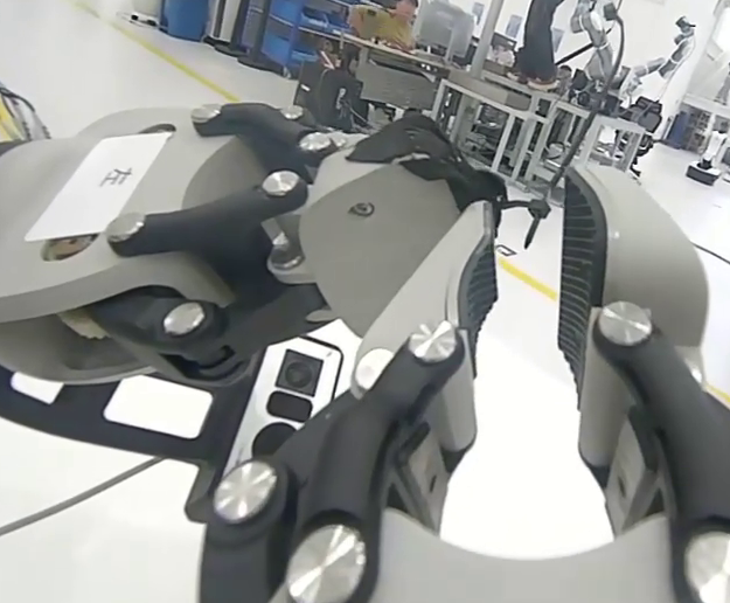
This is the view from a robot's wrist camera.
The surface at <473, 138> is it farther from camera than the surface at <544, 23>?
Yes

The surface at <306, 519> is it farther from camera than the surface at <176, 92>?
No

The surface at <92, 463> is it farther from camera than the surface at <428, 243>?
Yes

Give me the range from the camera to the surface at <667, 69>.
That's 3.79 metres.

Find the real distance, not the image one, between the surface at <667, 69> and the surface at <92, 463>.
Somewhere around 4.81 metres.

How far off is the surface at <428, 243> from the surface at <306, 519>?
0.07 metres

